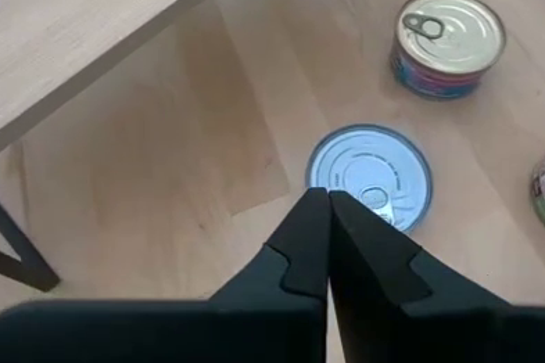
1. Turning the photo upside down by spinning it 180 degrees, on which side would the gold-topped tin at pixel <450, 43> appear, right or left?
Left.
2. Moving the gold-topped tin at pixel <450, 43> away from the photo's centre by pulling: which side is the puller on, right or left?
Right.
